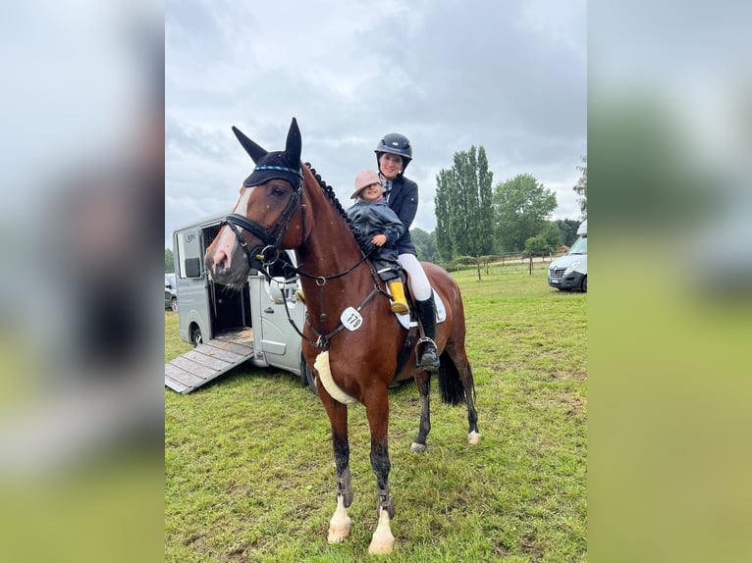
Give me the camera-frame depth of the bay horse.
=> roughly 2.37 m
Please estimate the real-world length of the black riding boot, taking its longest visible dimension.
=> roughly 0.43 m
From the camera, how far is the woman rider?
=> roughly 2.89 m
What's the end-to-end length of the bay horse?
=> roughly 2.35 m
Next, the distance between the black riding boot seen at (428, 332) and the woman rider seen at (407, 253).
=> roughly 0.53 m
